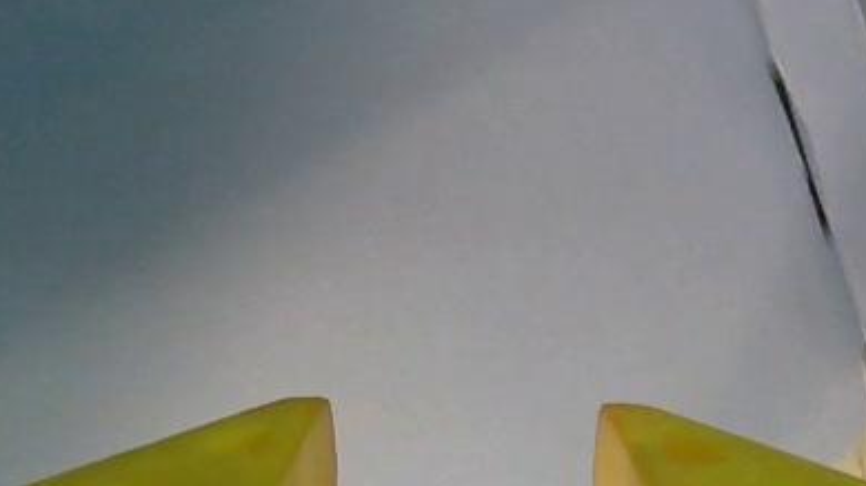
### Tell me the gap between the fingertips and the pale sheet at [411, 158]. Roughly is fine. Tell me briefly.
approx 0.11 m

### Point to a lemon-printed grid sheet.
This image doesn't seem to have a lemon-printed grid sheet in it.

